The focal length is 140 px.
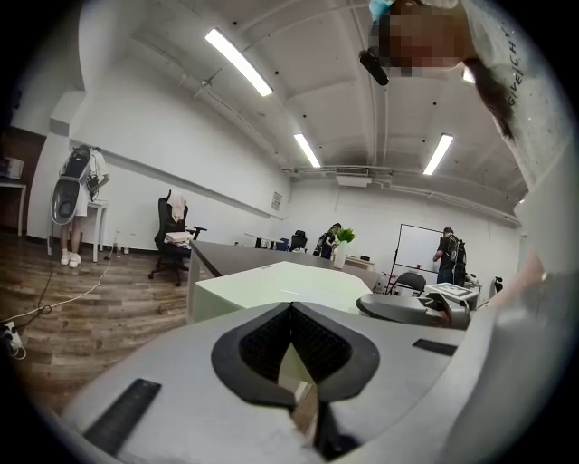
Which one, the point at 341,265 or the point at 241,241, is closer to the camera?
the point at 341,265

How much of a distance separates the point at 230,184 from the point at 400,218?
4.79 meters

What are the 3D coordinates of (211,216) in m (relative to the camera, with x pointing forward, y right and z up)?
(2.907, -1.842, 0.368)

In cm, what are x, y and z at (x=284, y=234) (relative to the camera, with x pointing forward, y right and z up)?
(509.8, -22.9, -8.6)

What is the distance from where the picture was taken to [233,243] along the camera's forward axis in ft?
11.74

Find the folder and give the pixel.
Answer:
(280, 281)

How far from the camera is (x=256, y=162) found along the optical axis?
11.771 ft

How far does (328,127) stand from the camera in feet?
8.80

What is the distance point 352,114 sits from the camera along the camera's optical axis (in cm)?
215.0

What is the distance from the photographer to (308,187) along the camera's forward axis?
4.97 meters

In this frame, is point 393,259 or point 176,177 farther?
point 393,259

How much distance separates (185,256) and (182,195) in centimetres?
95.0

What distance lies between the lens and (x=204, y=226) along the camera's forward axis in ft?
9.23

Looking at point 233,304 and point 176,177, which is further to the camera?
point 176,177

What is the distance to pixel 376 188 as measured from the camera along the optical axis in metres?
3.84

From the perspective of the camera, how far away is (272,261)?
2.360 ft

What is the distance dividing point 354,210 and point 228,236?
12.455 ft

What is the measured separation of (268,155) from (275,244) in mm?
2759
